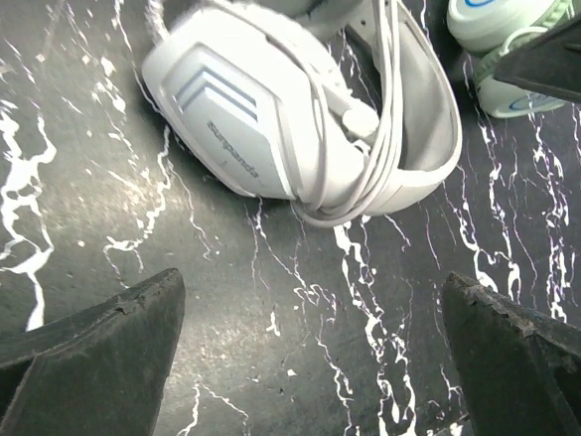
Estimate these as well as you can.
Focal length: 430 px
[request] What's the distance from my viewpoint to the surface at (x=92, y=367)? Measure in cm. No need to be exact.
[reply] 9cm
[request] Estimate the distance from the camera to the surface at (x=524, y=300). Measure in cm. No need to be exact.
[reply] 41cm
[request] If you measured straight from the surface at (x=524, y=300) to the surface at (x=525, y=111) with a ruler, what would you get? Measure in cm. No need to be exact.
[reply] 18cm
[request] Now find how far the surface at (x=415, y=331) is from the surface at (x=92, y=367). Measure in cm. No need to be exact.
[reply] 29cm
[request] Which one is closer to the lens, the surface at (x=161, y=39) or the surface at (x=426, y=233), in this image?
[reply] the surface at (x=161, y=39)
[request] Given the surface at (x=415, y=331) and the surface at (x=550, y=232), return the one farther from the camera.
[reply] the surface at (x=550, y=232)
